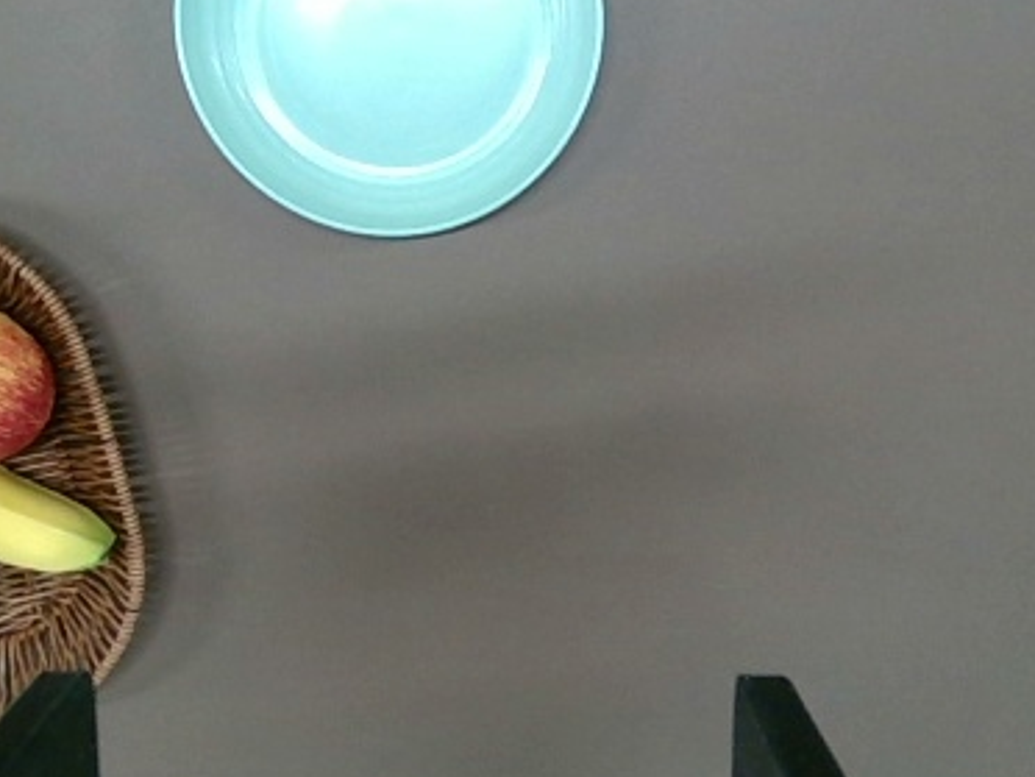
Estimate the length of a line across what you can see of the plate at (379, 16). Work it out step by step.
True span ≈ 19.6 cm
Endpoints: (176, 16), (602, 16)
Span in pixels = 602 − 176 = 426 px
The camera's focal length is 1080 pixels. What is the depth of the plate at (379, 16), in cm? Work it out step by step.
Depth = focal length × true span / span in pixels = 1080 × 19.6 / 426 = 49.7 cm
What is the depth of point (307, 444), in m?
0.557
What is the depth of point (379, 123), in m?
0.521
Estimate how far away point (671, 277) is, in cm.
54.2
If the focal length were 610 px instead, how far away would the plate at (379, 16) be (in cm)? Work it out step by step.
Depth = focal length × true span / span in pixels = 610 × 19.6 / 426 = 28.1 cm
